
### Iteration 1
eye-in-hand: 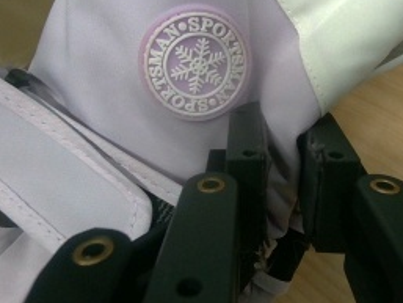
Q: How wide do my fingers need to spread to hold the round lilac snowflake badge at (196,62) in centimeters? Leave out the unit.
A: 2.7

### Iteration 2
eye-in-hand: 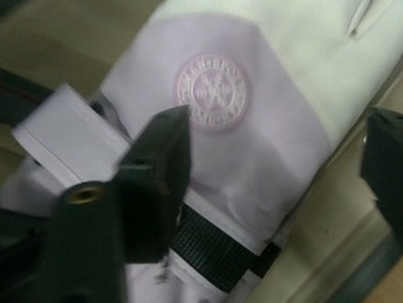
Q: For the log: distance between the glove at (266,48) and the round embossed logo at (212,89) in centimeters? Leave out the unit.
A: 2.8
